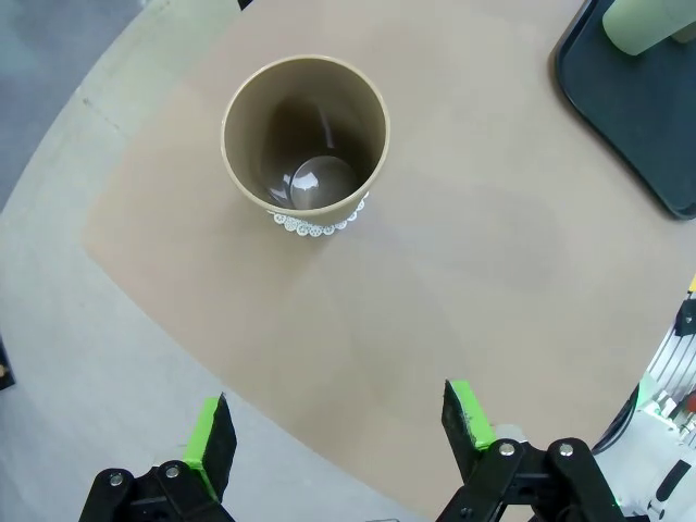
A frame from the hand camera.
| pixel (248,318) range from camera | 0.35 m |
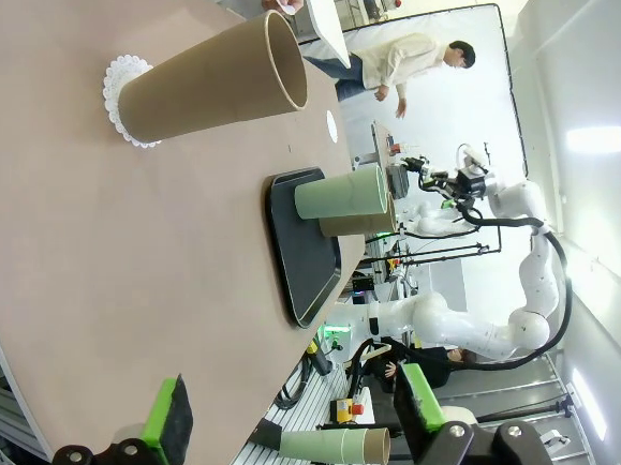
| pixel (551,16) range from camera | 2.78 m |
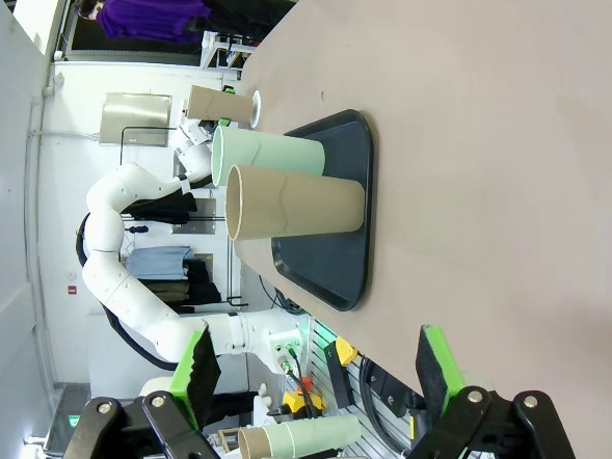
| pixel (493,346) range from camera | 0.27 m |
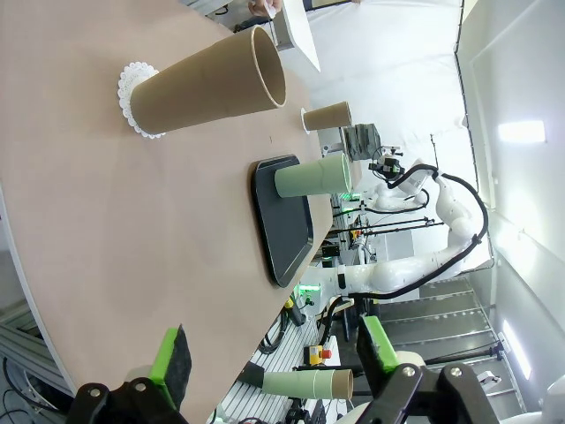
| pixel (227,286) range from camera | 0.47 m |
